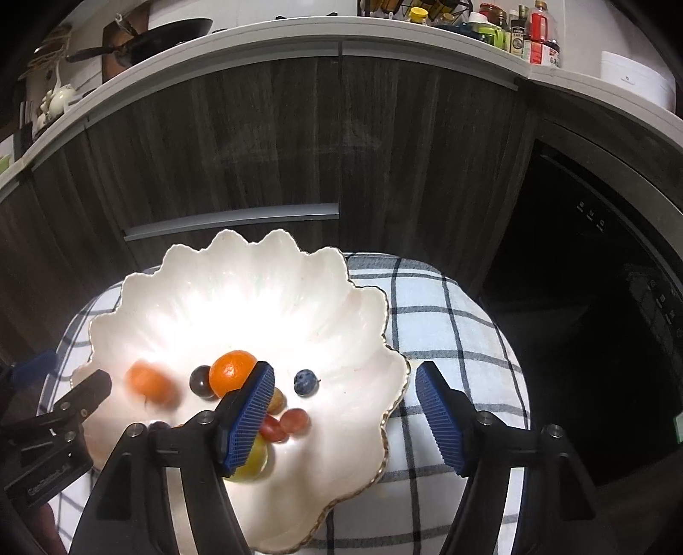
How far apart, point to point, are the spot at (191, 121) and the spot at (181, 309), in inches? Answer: Looks like 14.8 inches.
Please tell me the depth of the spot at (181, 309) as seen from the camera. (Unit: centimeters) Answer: About 24.0 centimeters.
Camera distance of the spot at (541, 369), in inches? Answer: Looks like 17.2 inches.
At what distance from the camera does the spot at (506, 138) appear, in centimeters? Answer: 40.4 centimeters, roughly.
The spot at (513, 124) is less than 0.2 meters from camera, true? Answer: no
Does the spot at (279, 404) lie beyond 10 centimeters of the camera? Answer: yes
